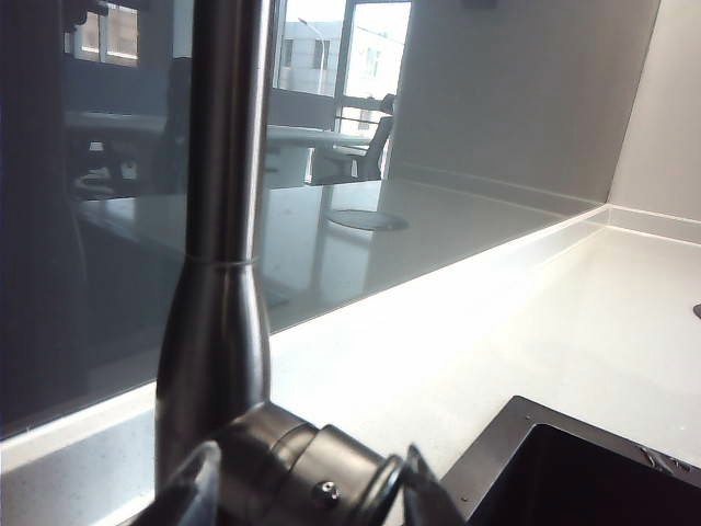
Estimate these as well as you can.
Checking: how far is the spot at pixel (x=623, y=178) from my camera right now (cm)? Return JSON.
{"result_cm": 125.2}
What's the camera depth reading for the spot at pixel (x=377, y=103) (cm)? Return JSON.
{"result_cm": 36.6}
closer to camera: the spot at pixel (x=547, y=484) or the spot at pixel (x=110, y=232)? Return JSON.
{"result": "spot at pixel (x=110, y=232)"}
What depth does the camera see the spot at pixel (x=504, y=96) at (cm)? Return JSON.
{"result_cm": 56.5}
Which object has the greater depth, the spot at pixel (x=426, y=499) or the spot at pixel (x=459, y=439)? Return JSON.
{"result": "spot at pixel (x=459, y=439)"}
